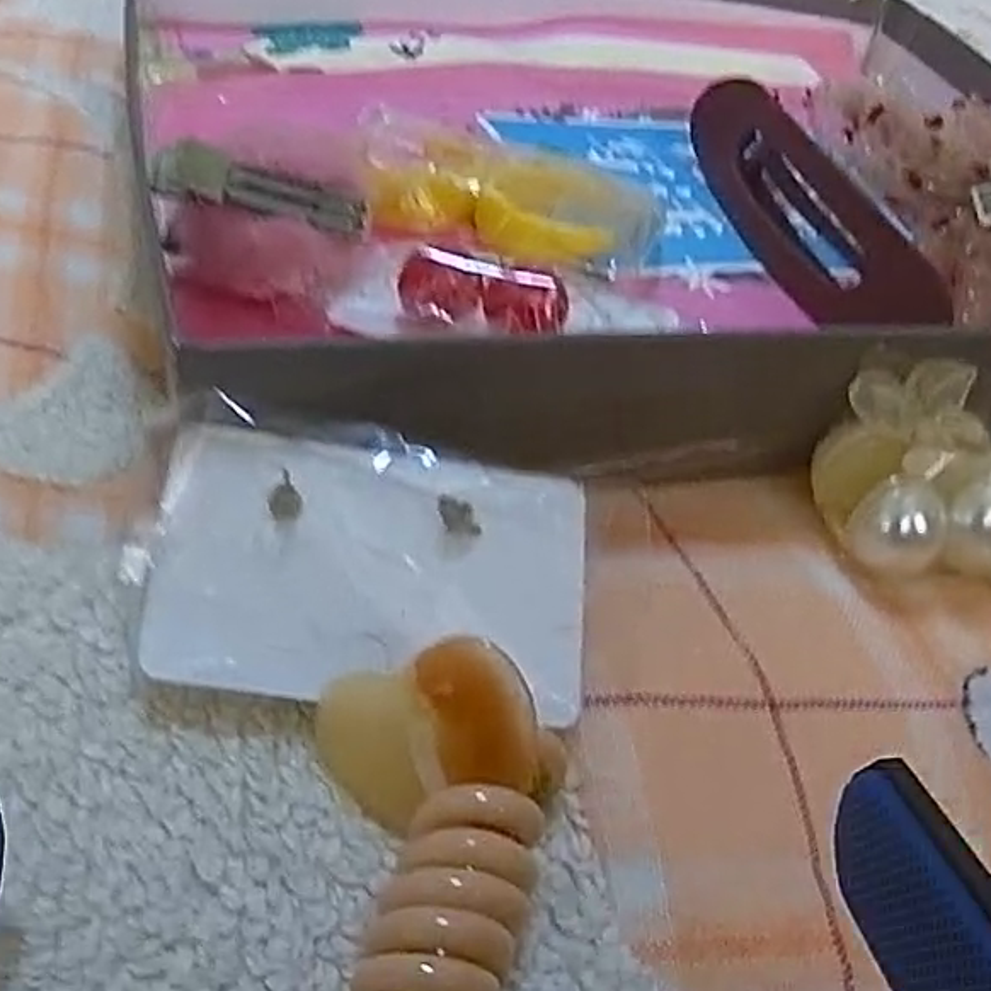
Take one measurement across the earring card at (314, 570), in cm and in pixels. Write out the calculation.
Actual size: about 6.4 cm
Endpoints: (153, 549), (583, 605)
Size in the image = sqrt((583 - 153)^2 + (605 - 549)^2) = 434 px
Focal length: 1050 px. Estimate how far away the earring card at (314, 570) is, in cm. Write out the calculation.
Depth = focal length * actual size / size in the image = 1050 * 6.4 / 434 = 15.5 cm
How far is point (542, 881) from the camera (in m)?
0.14
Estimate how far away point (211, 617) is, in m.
0.14
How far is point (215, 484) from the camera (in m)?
0.15
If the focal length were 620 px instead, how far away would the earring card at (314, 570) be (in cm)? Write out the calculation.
Depth = focal length * actual size / size in the image = 620 * 6.4 / 434 = 9.1 cm
